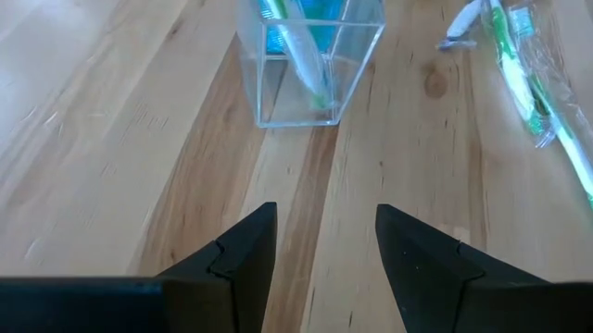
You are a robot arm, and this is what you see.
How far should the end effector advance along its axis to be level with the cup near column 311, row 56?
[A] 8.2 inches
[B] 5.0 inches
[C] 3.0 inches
[C]
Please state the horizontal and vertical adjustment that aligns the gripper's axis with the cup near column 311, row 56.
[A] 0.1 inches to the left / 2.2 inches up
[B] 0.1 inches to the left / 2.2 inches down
[A]
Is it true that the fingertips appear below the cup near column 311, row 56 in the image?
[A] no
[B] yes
[B]
